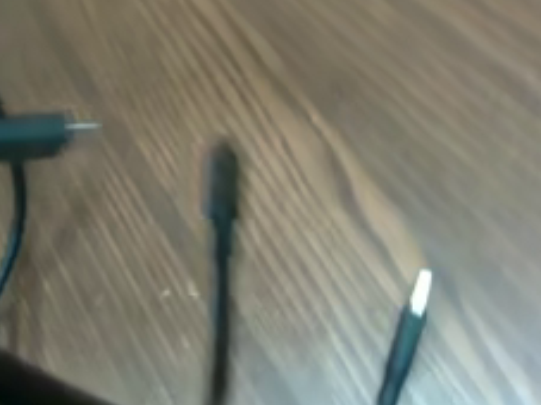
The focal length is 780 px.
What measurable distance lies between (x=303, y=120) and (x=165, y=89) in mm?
64

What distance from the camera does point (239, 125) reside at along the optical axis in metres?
0.333

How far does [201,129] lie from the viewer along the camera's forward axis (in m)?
0.334

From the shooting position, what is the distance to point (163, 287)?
31.0cm

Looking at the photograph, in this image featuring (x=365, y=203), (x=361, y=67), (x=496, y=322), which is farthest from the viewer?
(x=361, y=67)

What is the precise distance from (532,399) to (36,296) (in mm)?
192

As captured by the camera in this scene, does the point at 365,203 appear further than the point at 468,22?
No

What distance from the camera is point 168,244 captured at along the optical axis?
317 mm

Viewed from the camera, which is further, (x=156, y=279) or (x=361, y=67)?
(x=361, y=67)

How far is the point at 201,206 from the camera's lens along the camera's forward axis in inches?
12.65

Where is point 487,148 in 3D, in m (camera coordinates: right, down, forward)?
(0.084, -0.021, 0.318)

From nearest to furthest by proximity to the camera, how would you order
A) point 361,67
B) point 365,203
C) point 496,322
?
1. point 496,322
2. point 365,203
3. point 361,67

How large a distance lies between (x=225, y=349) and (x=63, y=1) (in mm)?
190

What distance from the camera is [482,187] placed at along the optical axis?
0.312 meters

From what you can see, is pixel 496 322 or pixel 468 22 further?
pixel 468 22

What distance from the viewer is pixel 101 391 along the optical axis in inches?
11.69

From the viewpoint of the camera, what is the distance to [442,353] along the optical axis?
0.954ft

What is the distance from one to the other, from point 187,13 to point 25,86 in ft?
0.275

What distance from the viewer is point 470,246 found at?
0.999 ft

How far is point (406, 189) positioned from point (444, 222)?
2.0 cm

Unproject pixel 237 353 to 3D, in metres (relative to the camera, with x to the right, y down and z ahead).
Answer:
(-0.014, 0.058, 0.297)

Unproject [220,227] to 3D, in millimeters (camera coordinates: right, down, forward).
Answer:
(-21, 10, 317)

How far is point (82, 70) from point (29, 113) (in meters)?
0.032
